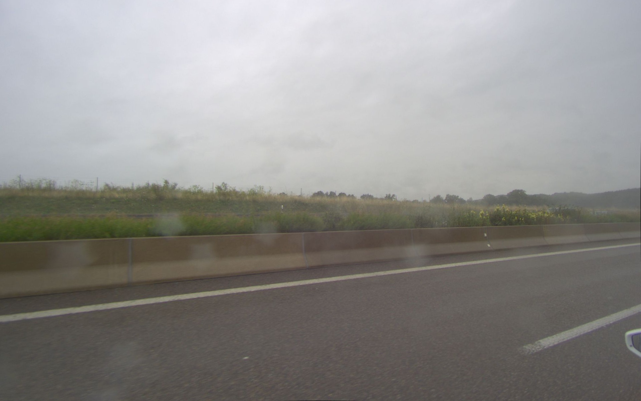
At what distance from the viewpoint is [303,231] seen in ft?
26.1

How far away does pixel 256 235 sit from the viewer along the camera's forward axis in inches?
284

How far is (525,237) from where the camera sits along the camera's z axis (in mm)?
12431

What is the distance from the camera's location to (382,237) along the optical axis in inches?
353

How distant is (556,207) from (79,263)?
1853cm

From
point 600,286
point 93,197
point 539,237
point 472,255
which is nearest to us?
point 600,286

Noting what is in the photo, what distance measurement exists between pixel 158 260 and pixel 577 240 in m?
16.1

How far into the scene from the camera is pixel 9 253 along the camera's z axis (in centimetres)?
514

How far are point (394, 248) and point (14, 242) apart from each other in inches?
314

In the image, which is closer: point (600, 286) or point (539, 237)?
point (600, 286)

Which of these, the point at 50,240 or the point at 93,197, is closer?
the point at 50,240

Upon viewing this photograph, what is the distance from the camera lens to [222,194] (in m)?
29.5

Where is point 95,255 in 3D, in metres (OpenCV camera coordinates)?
(-3.95, 0.87, 5.70)

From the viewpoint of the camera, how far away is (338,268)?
784 cm

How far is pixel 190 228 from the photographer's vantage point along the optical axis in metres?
6.78

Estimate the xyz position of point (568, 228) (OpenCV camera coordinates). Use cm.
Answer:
(1053, 107, 1411)

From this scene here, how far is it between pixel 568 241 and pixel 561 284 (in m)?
9.34

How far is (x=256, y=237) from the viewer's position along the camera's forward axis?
7.20 m

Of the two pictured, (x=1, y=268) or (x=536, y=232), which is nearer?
(x=1, y=268)

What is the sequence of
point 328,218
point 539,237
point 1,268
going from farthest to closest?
1. point 539,237
2. point 328,218
3. point 1,268

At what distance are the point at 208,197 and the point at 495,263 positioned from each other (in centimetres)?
2485

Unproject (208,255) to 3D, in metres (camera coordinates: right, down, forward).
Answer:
(-2.33, 1.02, 6.66)

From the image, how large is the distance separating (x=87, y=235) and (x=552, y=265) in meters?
10.4
